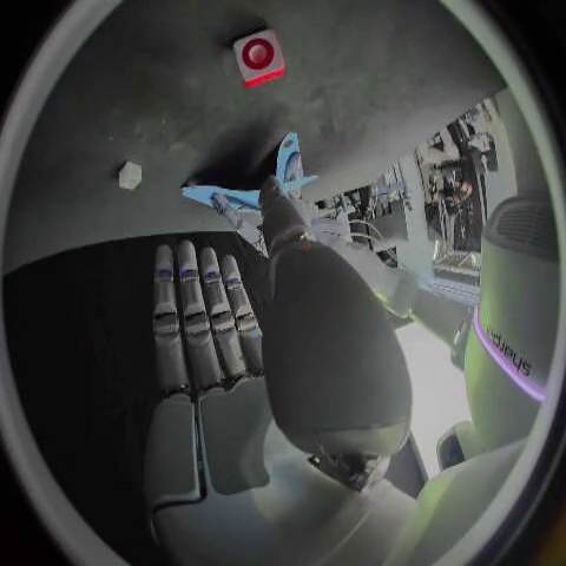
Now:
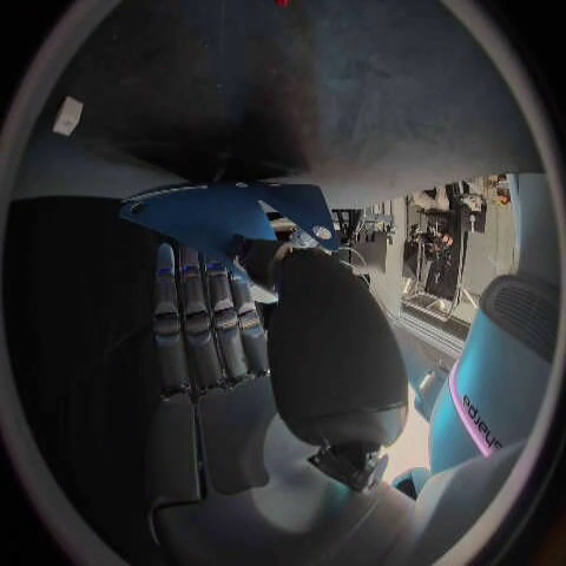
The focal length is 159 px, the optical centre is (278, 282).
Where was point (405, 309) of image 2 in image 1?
[437, 275]
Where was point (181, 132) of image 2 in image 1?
[210, 171]
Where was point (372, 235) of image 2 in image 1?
[388, 206]
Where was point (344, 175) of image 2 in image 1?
[341, 160]
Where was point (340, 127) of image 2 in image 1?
[322, 130]
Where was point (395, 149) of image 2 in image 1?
[372, 126]
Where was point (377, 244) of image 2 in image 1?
[395, 214]
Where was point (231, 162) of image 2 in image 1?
[248, 180]
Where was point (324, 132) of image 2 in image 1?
[312, 137]
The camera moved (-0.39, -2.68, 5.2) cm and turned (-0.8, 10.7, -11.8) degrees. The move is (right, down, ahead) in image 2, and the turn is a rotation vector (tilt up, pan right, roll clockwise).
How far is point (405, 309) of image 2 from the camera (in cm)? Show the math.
Same point in image 1: (437, 275)
Lens distortion: too large to triangulate
Depth by eye ≈ 291.5 cm
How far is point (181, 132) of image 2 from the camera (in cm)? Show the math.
Same point in image 1: (210, 171)
Lens distortion: too large to triangulate
Depth by eye ≈ 10.2 cm
